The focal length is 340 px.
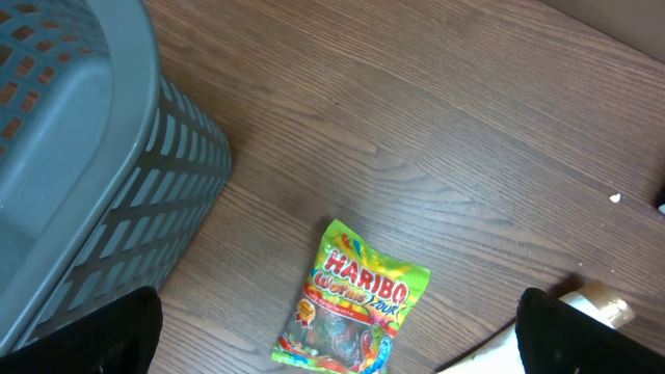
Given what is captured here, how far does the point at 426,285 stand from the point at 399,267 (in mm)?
39

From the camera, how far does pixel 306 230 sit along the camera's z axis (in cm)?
41.1

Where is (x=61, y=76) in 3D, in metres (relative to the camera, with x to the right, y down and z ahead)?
(-0.319, -0.131, 0.391)

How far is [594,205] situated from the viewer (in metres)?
0.40

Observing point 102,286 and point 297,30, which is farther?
point 297,30

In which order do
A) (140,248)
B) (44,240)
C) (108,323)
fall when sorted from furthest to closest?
(140,248), (44,240), (108,323)

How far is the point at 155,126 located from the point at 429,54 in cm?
34.0

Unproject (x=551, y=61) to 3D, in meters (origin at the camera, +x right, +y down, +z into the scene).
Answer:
(0.264, -0.154, 0.407)

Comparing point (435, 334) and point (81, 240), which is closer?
point (81, 240)

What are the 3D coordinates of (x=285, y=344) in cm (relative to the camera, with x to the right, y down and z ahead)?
(-5.6, 17.9, 38.5)

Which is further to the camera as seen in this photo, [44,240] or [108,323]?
[44,240]

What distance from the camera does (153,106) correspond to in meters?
0.15

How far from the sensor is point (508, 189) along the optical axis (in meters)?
0.40

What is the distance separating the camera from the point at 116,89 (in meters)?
0.15

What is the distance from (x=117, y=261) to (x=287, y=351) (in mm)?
232

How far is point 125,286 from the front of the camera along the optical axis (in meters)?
0.26

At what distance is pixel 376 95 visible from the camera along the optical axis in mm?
412

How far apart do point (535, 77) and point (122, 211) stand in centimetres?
45.0

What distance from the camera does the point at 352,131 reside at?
412mm

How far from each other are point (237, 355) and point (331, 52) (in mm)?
390

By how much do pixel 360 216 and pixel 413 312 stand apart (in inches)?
5.14

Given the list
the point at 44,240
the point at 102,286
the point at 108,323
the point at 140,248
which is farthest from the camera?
the point at 140,248

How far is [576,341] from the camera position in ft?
0.24
